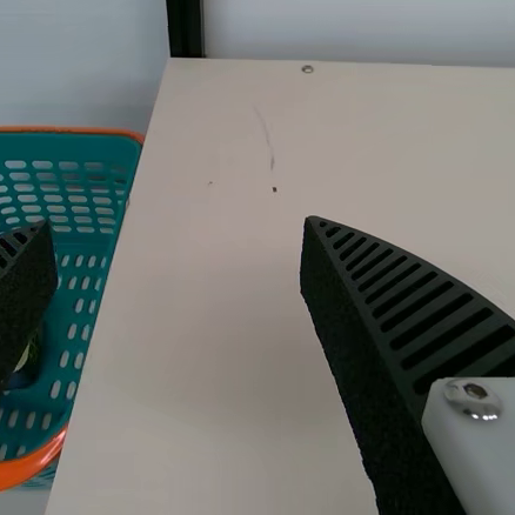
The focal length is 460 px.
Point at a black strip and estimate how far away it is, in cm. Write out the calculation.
Location: (186, 38)
Endpoints: (168, 4), (202, 3)
Apparent span = √((202 - 168)² + (4 - 3)²) = 34 px
Physical span ≈ 3.9 cm
Depth = focal length × physical span / apparent span = 460 × 3.9 / 34 = 52.8 cm
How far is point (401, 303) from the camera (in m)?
0.09
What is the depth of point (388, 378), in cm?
8.0
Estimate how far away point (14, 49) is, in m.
0.62
